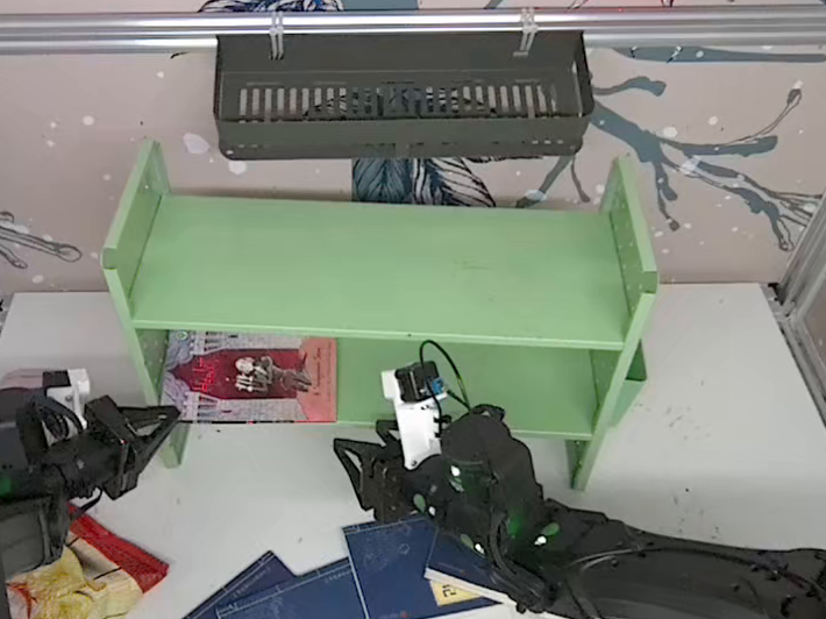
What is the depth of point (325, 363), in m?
0.975
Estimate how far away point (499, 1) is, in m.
0.956
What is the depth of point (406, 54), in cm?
94.6
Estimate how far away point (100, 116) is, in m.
1.057
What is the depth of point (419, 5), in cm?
95.7
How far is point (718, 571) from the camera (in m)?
0.545
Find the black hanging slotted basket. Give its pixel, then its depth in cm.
(278, 93), 95.3 cm
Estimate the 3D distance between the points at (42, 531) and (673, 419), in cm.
77.4
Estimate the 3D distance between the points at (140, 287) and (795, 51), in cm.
79.6
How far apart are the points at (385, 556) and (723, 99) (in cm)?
69.6
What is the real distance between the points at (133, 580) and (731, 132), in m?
0.906
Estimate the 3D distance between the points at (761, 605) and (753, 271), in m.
0.852
